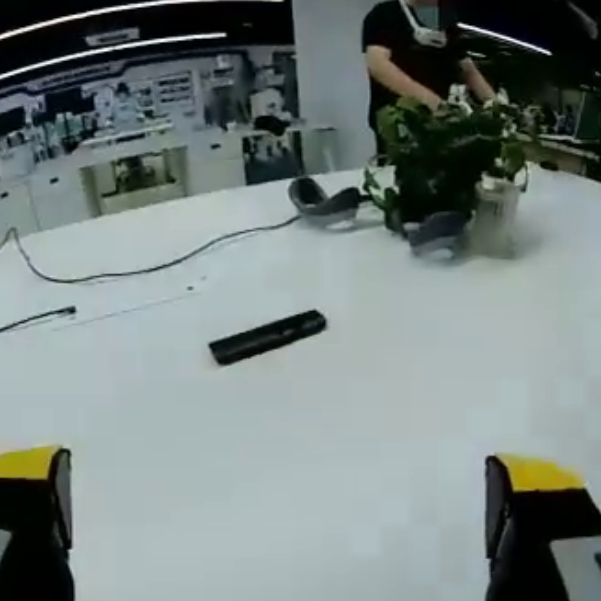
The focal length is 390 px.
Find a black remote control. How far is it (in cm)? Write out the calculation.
Location: (267, 335)
Edges: (212, 356), (326, 319)
Size in the image = sqrt((326 - 212)^2 + (356 - 319)^2) = 120 px
Actual size: about 14.9 cm
Depth = focal length * actual size / size in the image = 390 * 14.9 / 120 = 48.4 cm
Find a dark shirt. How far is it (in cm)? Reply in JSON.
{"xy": [414, 48], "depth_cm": 148.9}
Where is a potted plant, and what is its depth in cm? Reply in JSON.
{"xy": [449, 157], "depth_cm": 63.4}
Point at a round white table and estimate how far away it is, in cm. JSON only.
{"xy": [410, 418], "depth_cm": 34.0}
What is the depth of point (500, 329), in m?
0.447
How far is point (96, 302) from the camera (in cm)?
58.7
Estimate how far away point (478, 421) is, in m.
0.321
